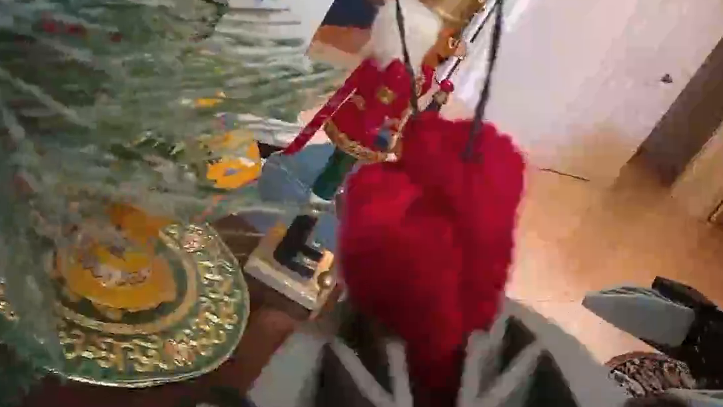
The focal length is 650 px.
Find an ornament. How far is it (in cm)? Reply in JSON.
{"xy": [429, 226], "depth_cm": 9.9}
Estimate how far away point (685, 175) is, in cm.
545.0
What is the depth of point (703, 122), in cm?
541.5
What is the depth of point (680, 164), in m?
5.538
